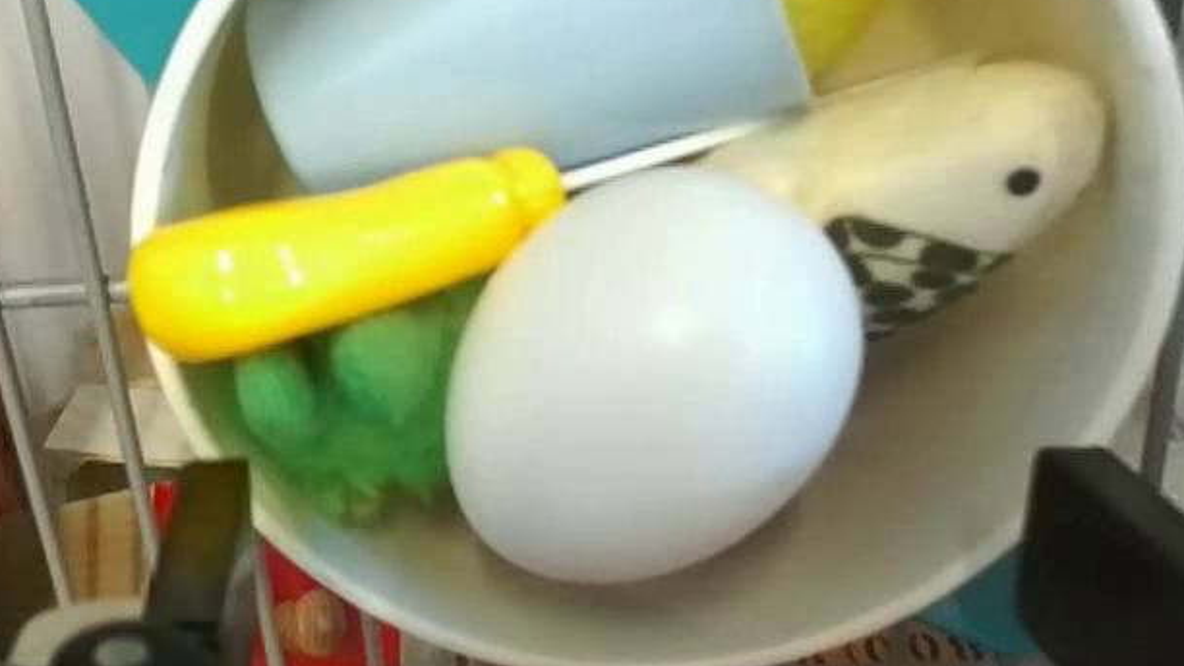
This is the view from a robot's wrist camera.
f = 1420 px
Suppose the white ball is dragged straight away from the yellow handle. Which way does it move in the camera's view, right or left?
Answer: right
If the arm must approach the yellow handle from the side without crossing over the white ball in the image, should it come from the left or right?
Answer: left
